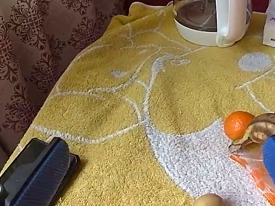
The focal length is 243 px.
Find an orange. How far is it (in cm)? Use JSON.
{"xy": [238, 124], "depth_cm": 24.3}
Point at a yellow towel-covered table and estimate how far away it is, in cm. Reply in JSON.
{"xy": [129, 109], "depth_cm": 30.7}
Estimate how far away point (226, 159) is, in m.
0.243
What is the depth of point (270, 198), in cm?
19.2
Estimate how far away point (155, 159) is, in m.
0.249
